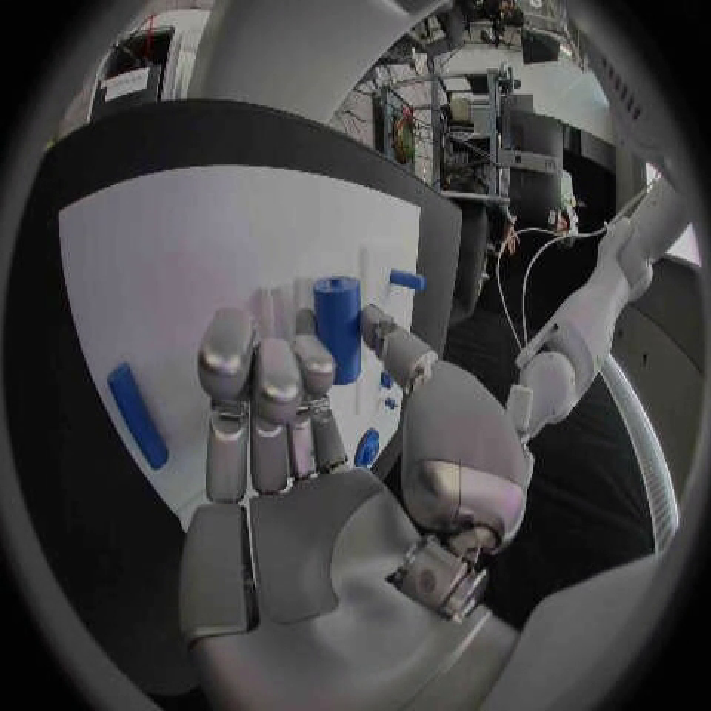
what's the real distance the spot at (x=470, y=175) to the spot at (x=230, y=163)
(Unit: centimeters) 140.1 cm
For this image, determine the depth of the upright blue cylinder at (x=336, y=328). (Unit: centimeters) 13.7 cm
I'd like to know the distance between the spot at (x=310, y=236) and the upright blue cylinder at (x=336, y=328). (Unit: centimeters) 6.1 cm
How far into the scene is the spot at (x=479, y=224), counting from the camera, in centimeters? 104.5 cm
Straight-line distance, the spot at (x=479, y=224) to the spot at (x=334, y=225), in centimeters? 138.3 cm
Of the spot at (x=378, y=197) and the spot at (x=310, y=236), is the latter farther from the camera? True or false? false
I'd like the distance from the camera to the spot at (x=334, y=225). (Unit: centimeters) 15.4 cm
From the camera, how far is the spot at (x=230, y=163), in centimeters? 8.1 cm
